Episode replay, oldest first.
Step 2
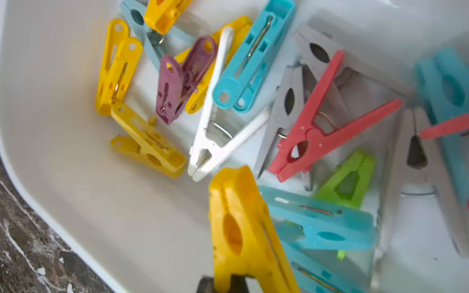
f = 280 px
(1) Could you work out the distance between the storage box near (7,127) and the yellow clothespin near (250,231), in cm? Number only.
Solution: 14.1
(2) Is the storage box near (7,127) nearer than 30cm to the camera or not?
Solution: yes
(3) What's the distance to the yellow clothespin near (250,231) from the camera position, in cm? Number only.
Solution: 8.2
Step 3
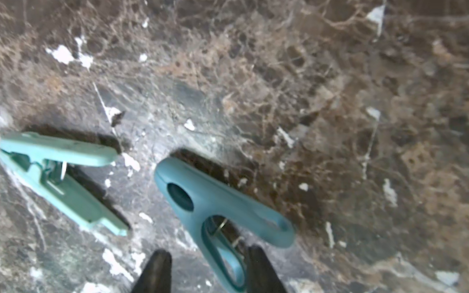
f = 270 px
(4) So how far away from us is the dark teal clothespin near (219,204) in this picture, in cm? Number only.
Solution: 10.6
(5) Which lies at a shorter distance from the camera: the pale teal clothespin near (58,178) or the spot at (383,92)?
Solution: spot at (383,92)
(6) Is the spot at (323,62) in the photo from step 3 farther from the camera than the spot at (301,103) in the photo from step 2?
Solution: no
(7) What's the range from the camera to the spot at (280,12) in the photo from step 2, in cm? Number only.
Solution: 12.8
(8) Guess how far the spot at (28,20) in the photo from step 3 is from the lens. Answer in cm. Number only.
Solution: 11.3
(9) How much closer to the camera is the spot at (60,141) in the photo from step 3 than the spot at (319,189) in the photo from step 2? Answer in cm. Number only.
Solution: 2.0
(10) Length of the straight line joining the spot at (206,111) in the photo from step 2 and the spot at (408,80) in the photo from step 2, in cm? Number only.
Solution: 9.0
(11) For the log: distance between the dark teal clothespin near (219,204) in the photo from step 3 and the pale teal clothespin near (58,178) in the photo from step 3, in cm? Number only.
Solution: 7.8
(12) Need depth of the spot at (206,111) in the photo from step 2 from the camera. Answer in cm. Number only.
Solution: 13.9
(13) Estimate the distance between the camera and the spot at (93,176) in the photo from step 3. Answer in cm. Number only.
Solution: 13.0
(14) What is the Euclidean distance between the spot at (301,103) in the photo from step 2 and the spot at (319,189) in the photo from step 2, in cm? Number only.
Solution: 4.0
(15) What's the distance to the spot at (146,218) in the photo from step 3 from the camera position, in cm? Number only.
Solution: 13.2
